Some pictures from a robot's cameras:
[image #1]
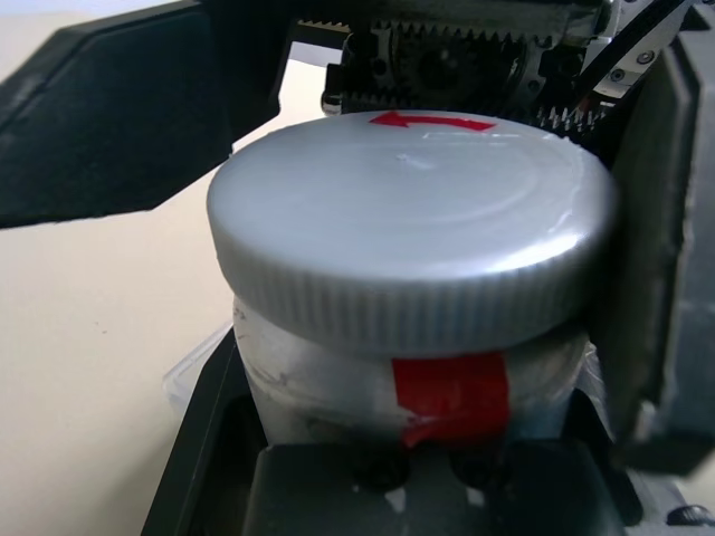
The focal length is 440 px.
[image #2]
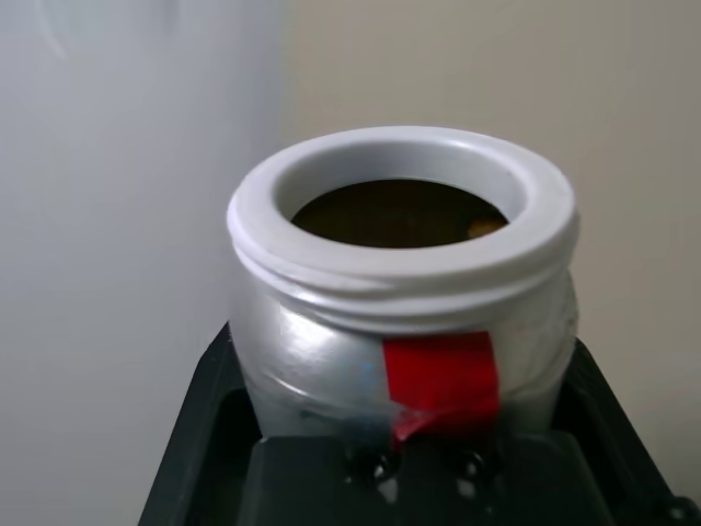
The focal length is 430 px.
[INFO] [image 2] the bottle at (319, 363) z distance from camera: 65 millimeters
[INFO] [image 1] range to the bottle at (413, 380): 61 millimeters
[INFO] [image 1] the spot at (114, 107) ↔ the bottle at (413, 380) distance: 72 millimeters
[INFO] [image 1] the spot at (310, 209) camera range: 63 millimeters
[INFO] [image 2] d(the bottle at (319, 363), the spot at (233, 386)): 23 millimeters
